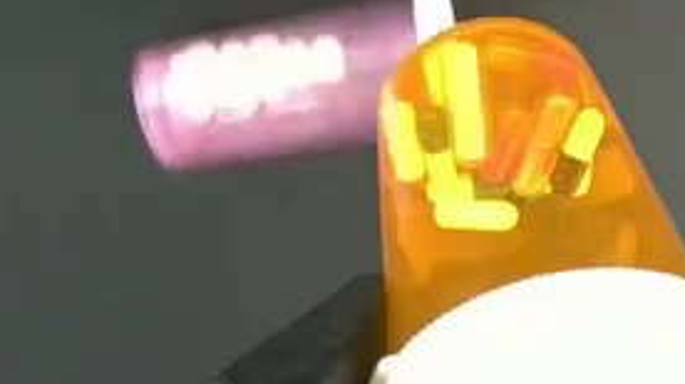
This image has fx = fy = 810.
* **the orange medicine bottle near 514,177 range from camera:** 97 millimetres.
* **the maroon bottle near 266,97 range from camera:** 161 millimetres.
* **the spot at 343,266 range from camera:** 210 millimetres.
